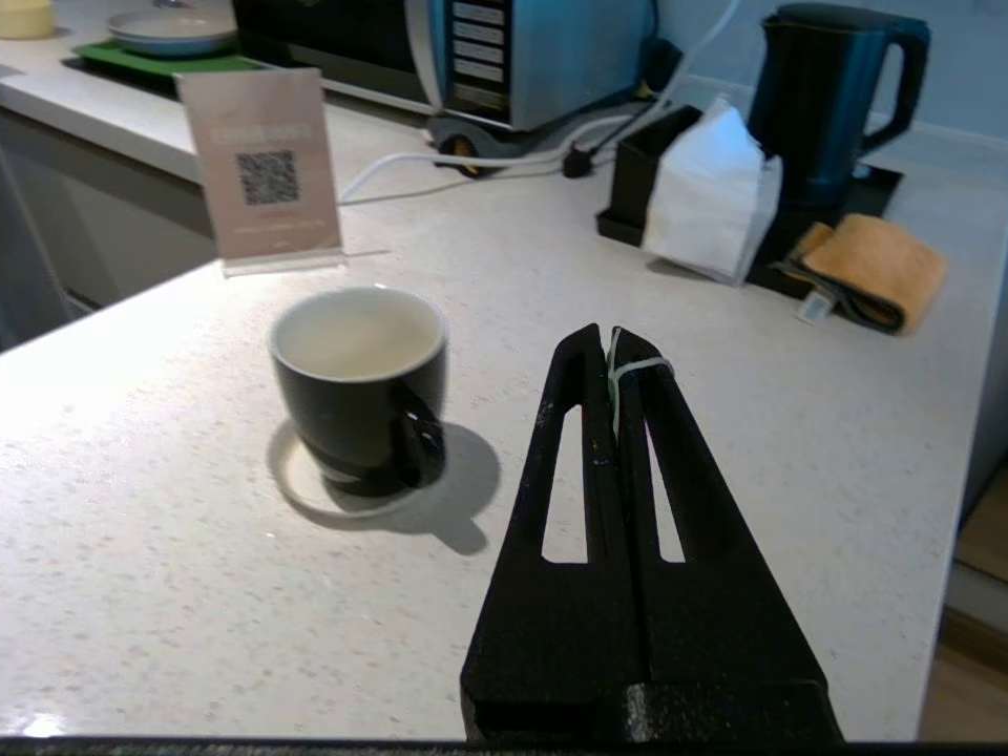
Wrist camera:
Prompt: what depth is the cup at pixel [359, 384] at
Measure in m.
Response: 0.326 m

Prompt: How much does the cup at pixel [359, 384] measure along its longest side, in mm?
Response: 116 mm

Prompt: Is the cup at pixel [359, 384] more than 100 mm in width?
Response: no

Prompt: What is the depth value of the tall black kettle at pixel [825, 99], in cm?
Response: 68.1 cm

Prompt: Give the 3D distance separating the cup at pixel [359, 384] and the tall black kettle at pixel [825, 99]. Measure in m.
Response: 0.587 m

